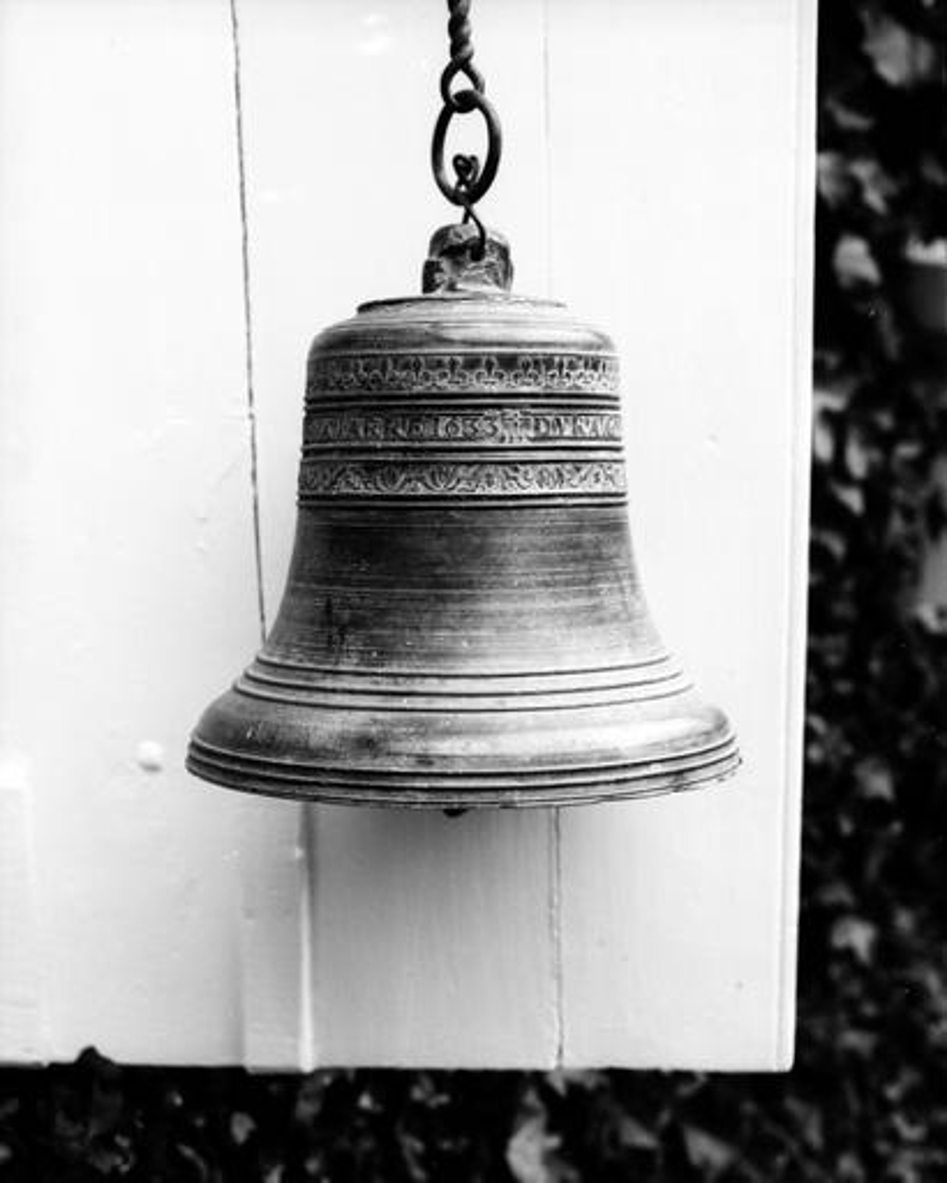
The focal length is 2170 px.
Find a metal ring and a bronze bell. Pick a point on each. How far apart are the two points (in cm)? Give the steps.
Metal ring: at (493, 149), depth ≈ 98.5 cm
Bronze bell: at (460, 571), depth ≈ 96.5 cm
Difference across the image ≈ 19.3 cm
Depth difference = 98.5 − 96.5 = 2.0 cm
Total distance = √(difference across the image² + depth difference²) = √(19.3² + 2.0²) = 19.4 cm
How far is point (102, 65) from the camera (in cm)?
112.5
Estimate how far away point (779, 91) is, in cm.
112.0
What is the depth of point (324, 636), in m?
0.977
